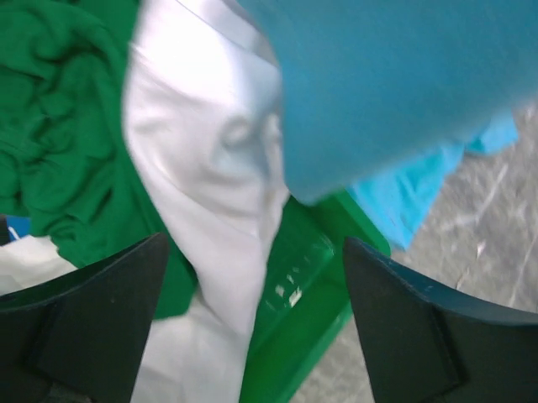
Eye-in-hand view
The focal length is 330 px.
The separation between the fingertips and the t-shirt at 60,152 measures 13.3 cm.
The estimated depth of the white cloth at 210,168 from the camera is 13.8 cm.
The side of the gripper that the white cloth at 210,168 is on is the left.
